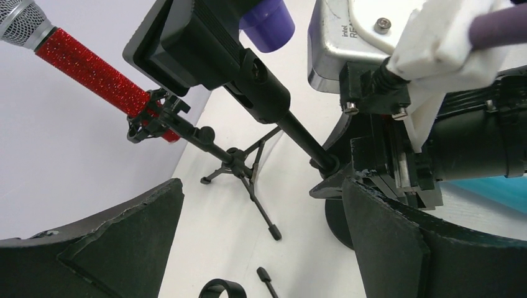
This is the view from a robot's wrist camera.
Could you work out how far sideways the hand must move to line up with the round-based black stand @ <335, 215> in metres?
Answer: Should be 0.086 m right.
If we only count the gripper's forward direction, how far is the purple microphone @ <264, 34> from the fingertips in metres?
Answer: Close to 0.052 m.
Give the along-axis distance from the fingertip plane to the round-based black stand @ <335, 215>. (Unit: metres)
Answer: Around 0.071 m forward.
